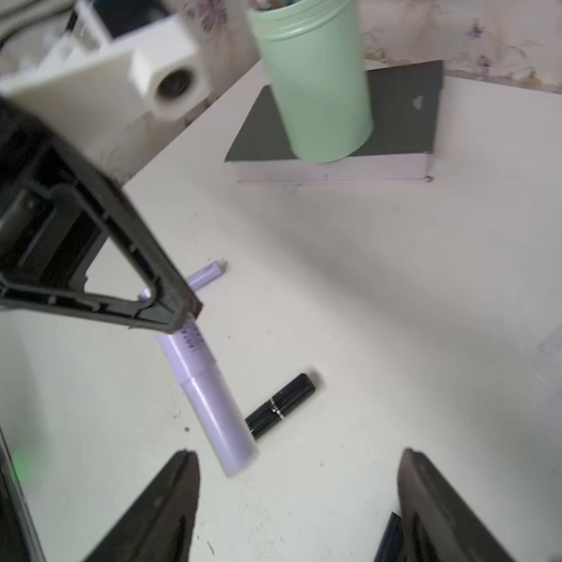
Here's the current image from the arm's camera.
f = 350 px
[request] Based on the wrist camera, what up or down move of the end effector aligns it with the mint-green pen cup? Tell me briefly.
[reply] You need 125 mm up.
